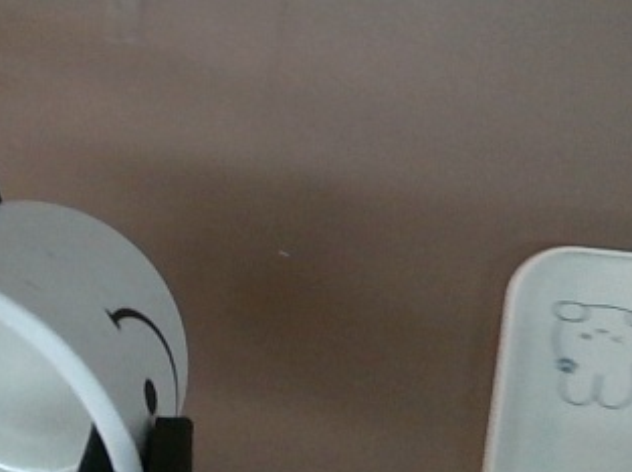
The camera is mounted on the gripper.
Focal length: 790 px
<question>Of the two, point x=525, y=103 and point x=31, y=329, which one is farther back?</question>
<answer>Point x=525, y=103 is the farther one.</answer>
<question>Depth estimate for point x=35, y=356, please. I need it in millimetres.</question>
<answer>About 204 millimeters from the camera.</answer>
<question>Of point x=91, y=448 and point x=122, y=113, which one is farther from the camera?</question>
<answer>Point x=122, y=113 is more distant.</answer>
